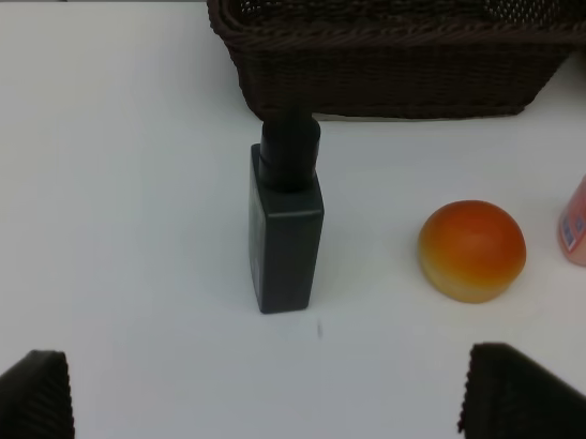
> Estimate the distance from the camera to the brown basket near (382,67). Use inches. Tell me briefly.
Approximately 20 in.
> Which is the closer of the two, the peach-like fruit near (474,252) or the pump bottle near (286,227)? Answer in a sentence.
The pump bottle is closest.
